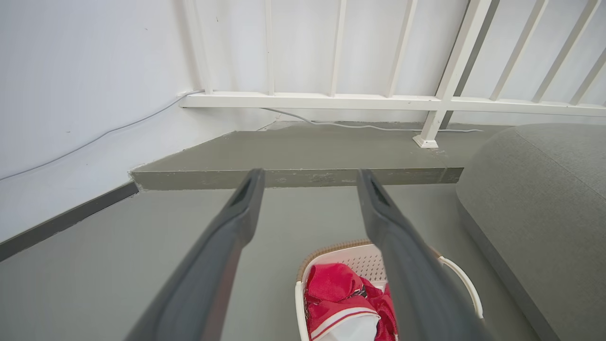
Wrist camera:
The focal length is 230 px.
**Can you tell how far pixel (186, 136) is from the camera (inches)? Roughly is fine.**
Estimated at 30 inches.

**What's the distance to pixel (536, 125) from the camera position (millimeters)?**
Roughly 492 millimeters from the viewpoint.

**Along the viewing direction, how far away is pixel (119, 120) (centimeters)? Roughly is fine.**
59 centimeters from the camera.

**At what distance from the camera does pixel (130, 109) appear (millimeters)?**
I'd estimate 602 millimeters.

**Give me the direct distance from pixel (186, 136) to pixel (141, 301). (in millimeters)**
484 millimeters

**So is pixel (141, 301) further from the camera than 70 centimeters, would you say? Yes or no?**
No

